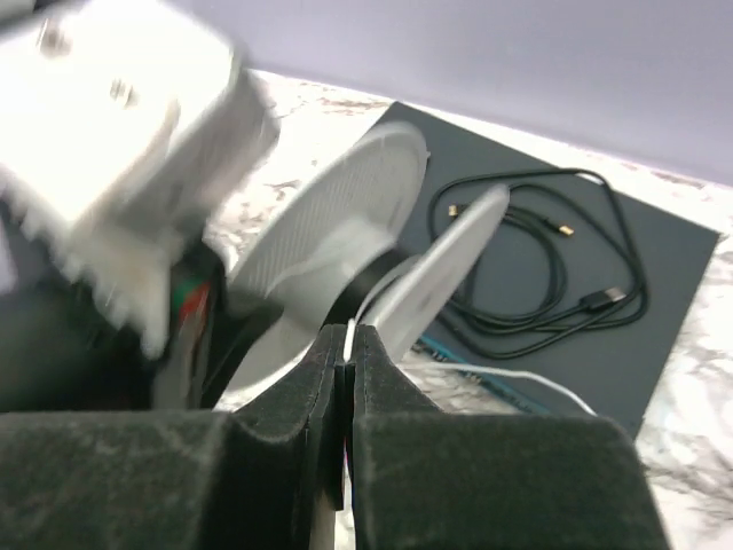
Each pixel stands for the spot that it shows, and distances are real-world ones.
Question: Could you work out the distance between the spot at pixel column 603, row 316 and the spot at pixel column 337, row 117?
Answer: approximately 48.3 centimeters

Question: Tell me the distance from the viewpoint to the spot at pixel column 603, row 316.
Answer: approximately 45.7 centimeters

Question: Along the viewing direction, how far away is the spot at pixel column 639, row 140?
Answer: approximately 59.6 centimeters

Question: The spot at pixel column 298, row 142 vs the spot at pixel column 302, row 228, which is nearer the lens?
Answer: the spot at pixel column 302, row 228

Question: Please determine whether the spot at pixel column 99, row 360 is closer to the camera than the spot at pixel column 337, row 117. Reply YES or NO.
Answer: YES

